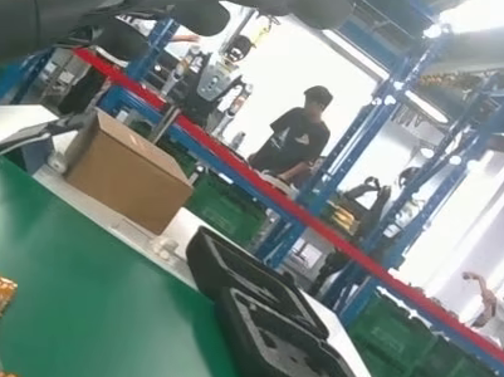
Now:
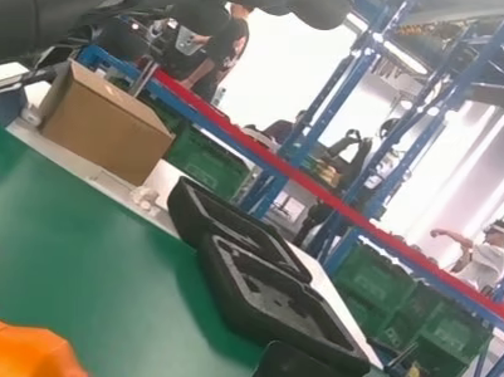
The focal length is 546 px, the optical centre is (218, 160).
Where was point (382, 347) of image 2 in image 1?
out of view
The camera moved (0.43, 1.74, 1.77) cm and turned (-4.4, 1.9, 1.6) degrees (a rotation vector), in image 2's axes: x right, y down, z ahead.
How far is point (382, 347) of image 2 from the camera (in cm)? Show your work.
Match in image 1: out of view, so can't triangulate
Depth by eye ≈ 259.6 cm
